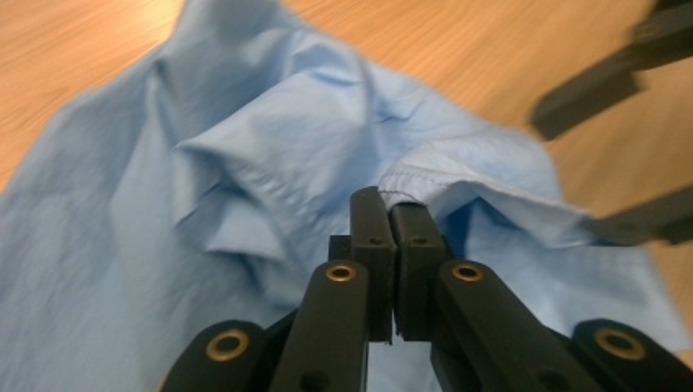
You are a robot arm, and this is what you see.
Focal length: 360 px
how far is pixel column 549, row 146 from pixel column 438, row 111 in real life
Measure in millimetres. 76 millimetres.
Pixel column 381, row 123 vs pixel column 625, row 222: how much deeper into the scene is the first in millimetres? 69 millimetres.
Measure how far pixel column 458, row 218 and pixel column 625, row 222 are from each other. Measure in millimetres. 51 millimetres.
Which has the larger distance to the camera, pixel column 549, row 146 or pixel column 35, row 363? Pixel column 549, row 146.
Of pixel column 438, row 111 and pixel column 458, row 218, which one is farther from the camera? Pixel column 438, row 111.
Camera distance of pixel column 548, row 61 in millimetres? 249 millimetres.
